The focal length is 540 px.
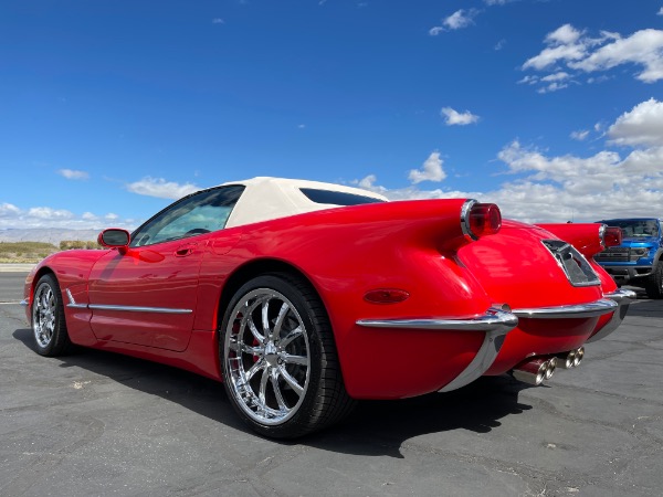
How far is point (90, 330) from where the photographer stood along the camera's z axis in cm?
409

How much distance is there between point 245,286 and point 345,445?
910 mm

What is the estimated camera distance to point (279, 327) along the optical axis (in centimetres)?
266

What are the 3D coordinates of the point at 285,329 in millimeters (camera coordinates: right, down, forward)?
(-230, 408, 2732)

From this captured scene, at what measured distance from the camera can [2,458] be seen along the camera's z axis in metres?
2.36

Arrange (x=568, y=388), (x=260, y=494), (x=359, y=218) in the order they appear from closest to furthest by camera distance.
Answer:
(x=260, y=494), (x=359, y=218), (x=568, y=388)

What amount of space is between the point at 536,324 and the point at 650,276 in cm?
1049

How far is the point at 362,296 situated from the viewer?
2312mm

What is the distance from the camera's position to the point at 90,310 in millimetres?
4105

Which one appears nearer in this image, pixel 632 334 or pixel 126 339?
pixel 126 339

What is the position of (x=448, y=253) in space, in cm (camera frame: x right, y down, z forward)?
(50, 2, 232)

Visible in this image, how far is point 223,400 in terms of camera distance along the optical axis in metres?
3.30

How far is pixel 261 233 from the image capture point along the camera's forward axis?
2.77 m

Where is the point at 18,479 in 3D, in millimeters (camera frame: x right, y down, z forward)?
(-1239, 915, 2150)

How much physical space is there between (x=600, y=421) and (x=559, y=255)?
0.94 meters

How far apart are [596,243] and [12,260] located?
44.6 metres

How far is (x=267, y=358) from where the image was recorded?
2.70m

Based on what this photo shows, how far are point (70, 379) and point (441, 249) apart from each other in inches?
115

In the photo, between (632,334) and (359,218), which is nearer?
(359,218)

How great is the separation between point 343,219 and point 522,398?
1.80 m

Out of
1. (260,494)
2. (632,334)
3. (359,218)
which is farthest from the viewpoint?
(632,334)

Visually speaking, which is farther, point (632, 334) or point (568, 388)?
point (632, 334)

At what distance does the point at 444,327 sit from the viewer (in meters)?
2.14
